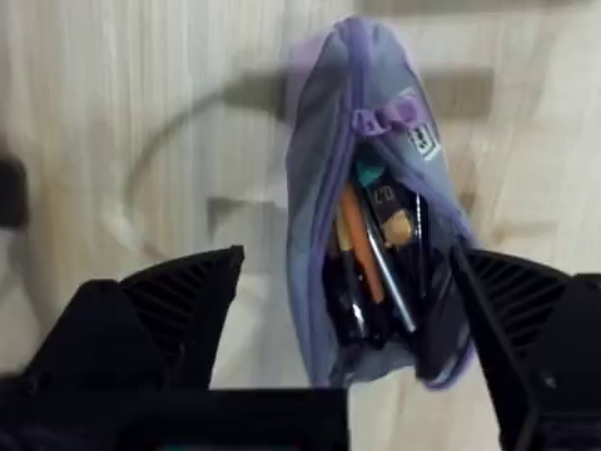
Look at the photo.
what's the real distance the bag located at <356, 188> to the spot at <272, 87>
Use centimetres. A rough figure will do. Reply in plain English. Looks like 9 centimetres.
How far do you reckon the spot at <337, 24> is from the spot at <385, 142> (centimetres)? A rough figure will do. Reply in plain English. Roughly 10 centimetres.
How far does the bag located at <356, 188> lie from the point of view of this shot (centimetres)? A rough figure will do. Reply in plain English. Depth: 25 centimetres.
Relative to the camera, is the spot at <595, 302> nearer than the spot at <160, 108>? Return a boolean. true
